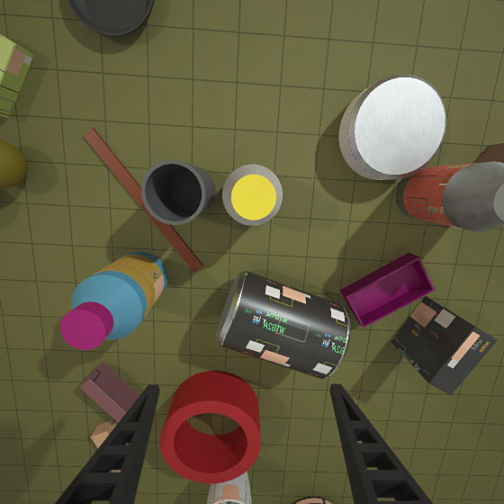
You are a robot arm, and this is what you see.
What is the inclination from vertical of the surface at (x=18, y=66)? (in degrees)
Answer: 0°
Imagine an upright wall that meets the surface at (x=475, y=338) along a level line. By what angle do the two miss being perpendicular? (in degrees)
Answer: 0°
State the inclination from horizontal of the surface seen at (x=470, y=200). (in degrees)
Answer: 63°
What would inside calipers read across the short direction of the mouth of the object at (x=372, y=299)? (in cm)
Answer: 3.7 cm
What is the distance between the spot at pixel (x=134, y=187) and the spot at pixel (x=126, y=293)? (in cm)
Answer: 11.4 cm
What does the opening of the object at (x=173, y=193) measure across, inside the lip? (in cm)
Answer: 4.1 cm
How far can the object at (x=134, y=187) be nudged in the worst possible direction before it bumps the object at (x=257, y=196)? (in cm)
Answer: 6.1 cm
